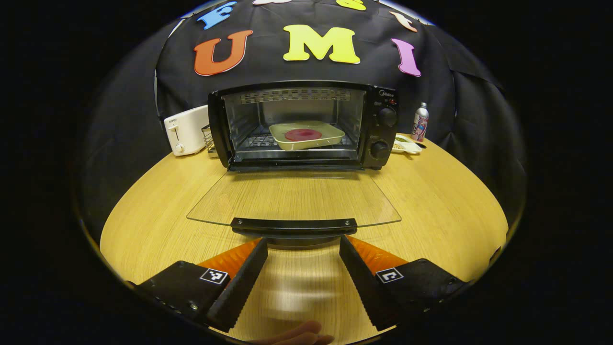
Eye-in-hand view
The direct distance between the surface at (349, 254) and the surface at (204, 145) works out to 535 mm.
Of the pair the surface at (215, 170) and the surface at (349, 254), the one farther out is the surface at (215, 170).
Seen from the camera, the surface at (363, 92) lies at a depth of 206 mm.
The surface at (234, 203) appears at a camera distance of 232 mm.
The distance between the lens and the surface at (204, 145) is 435 mm.
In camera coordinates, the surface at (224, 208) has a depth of 222 mm.
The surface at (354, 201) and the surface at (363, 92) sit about 206 mm from each other.
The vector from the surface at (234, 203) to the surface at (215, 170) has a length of 148 mm.
